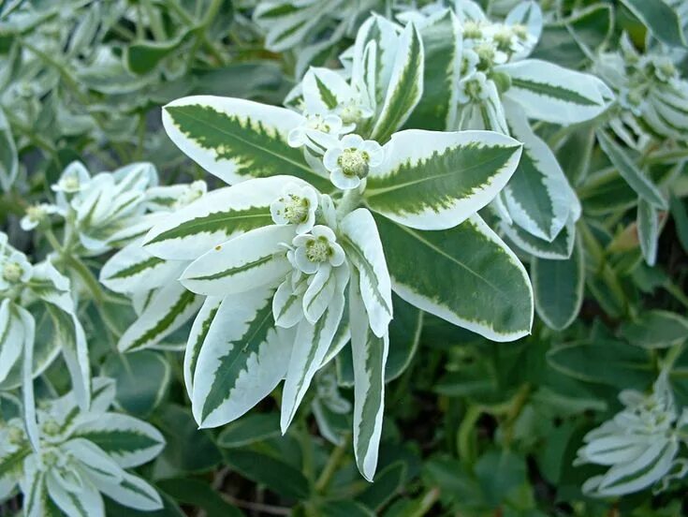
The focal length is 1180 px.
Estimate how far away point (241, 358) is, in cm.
34.8
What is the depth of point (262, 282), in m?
0.351
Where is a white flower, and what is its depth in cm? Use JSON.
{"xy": [317, 131], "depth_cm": 34.9}
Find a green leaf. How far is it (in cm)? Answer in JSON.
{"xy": [238, 139], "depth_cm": 36.2}
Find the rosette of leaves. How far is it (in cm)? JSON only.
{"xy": [335, 237], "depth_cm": 34.0}
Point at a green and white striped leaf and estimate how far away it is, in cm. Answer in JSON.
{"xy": [366, 382], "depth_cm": 34.4}
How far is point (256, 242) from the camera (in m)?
0.342
